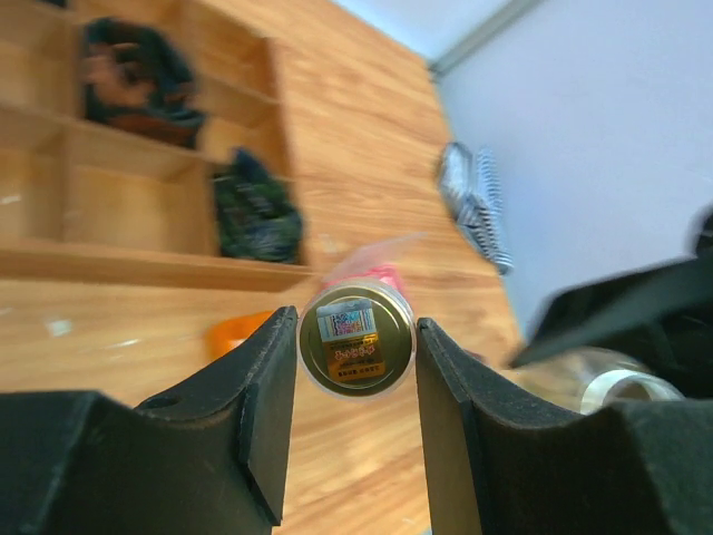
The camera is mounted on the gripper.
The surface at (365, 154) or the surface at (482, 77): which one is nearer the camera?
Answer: surface at (365, 154)
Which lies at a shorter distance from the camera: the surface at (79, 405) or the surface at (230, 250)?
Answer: surface at (79, 405)
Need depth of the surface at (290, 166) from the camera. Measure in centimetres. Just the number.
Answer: 38.8
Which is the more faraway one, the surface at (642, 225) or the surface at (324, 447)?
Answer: surface at (642, 225)
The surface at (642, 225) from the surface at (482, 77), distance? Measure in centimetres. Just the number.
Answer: 41.1
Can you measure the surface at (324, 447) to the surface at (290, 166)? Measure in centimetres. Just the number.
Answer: 24.5
